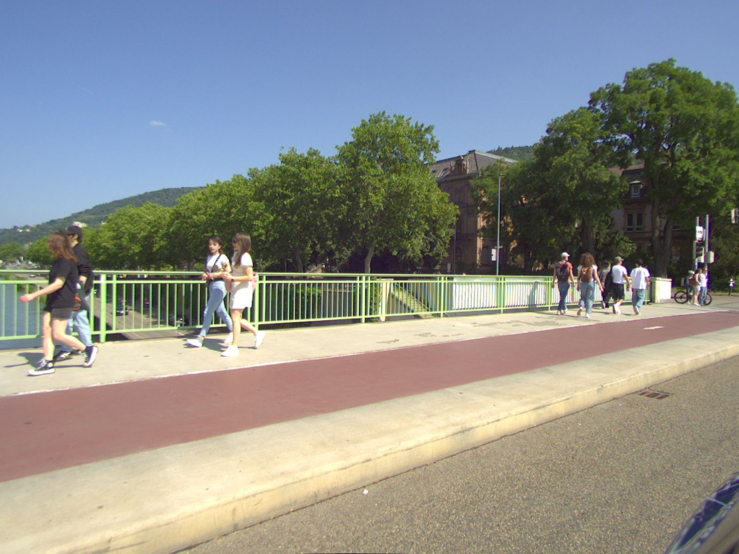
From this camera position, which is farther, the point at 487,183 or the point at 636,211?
the point at 636,211

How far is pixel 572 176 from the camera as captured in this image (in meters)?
49.2

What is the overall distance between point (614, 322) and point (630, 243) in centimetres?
5113

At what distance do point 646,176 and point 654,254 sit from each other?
361 inches

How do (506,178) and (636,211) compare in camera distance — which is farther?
(636,211)

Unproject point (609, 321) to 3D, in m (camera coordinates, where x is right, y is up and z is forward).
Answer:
(6.08, -1.08, 11.91)

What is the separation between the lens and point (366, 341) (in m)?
7.73

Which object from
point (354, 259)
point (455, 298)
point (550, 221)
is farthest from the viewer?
point (354, 259)

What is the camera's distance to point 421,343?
769 cm

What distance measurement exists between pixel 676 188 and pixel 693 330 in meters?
36.9

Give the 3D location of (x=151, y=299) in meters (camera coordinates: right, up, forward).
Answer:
(-3.44, -0.34, 7.09)

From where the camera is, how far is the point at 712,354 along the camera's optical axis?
802 cm

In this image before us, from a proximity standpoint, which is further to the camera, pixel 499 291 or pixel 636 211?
pixel 636 211

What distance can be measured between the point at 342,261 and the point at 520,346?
64.5 m

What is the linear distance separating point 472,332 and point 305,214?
36465mm

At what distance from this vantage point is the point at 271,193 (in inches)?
1714

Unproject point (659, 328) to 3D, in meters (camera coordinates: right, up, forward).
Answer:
(6.59, -1.13, 10.70)

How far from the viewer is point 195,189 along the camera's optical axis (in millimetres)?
70637

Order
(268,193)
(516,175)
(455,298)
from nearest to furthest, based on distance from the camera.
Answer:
(455,298)
(268,193)
(516,175)

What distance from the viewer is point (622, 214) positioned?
58.7m

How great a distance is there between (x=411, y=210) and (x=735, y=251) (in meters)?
29.4

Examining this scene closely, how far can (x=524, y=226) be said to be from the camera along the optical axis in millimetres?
47254

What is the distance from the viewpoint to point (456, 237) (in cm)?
7327
